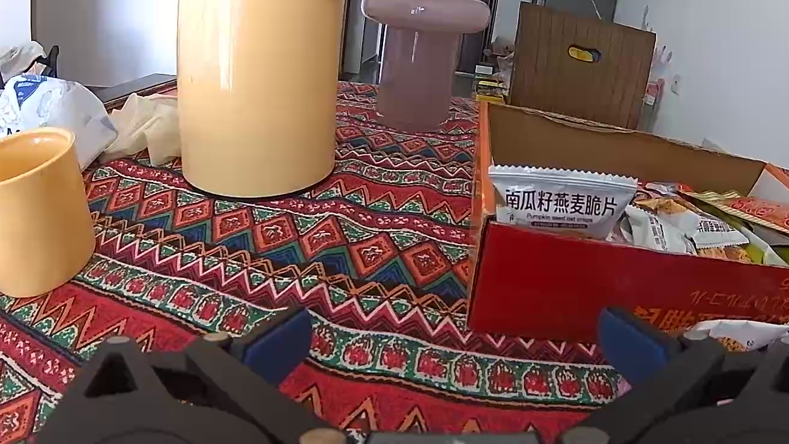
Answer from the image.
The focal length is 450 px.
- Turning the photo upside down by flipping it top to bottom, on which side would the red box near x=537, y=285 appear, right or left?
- right
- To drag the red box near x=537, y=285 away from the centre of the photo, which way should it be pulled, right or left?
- right
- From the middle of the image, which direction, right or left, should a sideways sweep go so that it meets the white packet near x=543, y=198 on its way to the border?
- right
